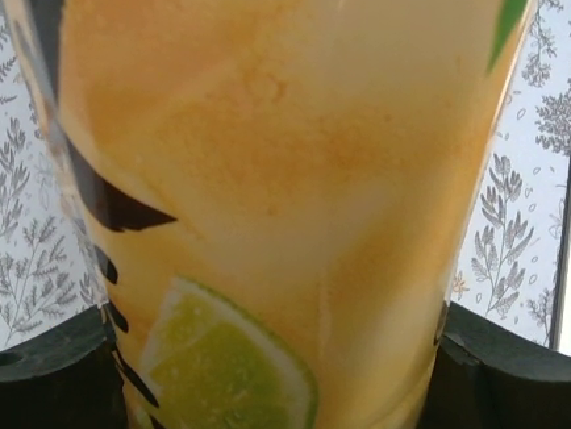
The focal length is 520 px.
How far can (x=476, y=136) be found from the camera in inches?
2.40

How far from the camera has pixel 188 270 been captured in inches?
2.43

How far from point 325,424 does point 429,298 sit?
0.95 inches

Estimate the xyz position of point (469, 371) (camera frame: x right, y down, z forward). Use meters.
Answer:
(0.026, 0.022, 0.074)

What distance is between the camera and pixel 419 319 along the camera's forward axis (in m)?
0.075

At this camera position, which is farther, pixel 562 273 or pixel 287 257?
pixel 562 273

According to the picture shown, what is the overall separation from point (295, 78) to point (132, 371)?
5.1 centimetres

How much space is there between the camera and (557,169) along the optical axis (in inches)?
13.59

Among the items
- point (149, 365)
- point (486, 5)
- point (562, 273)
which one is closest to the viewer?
point (486, 5)

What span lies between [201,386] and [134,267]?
20mm

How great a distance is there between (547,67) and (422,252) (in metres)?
0.341

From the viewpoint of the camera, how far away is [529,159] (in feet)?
1.146

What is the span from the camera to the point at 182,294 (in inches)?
2.52

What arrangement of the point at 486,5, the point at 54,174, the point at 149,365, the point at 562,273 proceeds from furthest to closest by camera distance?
1. the point at 54,174
2. the point at 562,273
3. the point at 149,365
4. the point at 486,5

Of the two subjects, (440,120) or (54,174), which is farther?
(54,174)

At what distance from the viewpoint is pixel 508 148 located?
353 mm

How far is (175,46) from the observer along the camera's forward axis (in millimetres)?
50

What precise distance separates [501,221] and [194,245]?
332 millimetres

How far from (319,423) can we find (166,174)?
0.044 m

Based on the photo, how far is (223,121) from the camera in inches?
2.08

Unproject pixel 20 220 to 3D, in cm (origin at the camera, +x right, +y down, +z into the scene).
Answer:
(-23.2, 0.5, 44.7)

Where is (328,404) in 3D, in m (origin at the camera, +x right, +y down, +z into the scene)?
(0.006, 0.027, 0.074)

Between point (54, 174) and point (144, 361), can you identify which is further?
point (54, 174)
